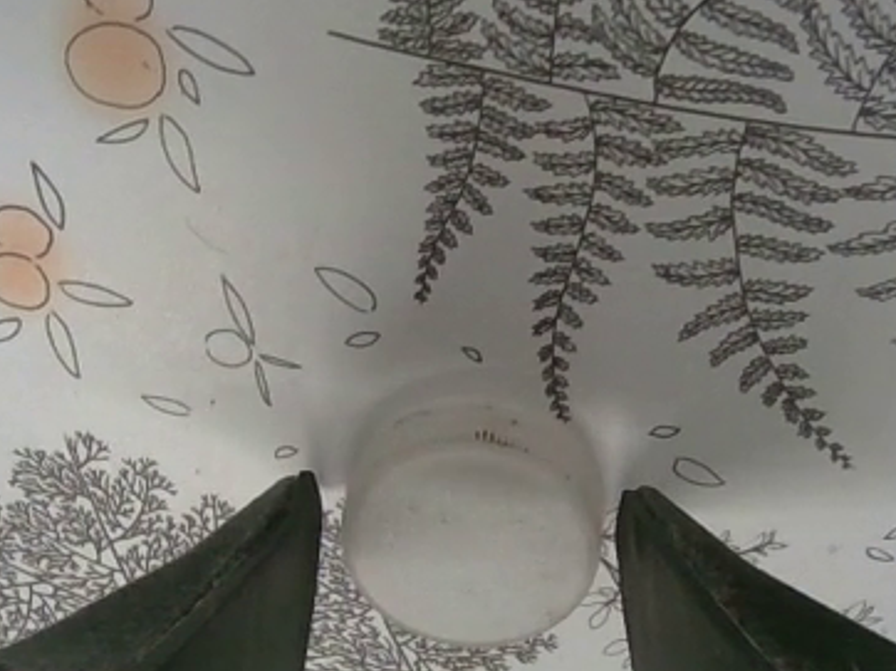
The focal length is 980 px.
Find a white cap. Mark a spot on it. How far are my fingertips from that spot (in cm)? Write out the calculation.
Where the fingertips would meet: at (466, 503), depth ≈ 14.9 cm
White cap: at (473, 533), depth ≈ 13.8 cm
Ahead = object depth − fingertip depth = 13.8 − 14.9 = -1.1 cm
Right of the fingertips ≈ 0.1 cm
Down from the fingertips ≈ 0.3 cm
Distance = √(ahead² + right² + down²) = √((-1.1)² + 0.1² + 0.3²) = 1.1 cm
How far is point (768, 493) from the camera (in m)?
0.15
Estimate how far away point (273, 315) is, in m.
0.14
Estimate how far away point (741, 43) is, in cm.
11.7
